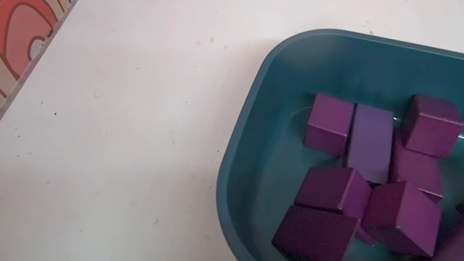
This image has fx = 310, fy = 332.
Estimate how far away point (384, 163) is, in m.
0.215
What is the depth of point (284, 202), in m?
0.218
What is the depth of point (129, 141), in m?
0.251
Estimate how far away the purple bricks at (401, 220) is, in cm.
17.7
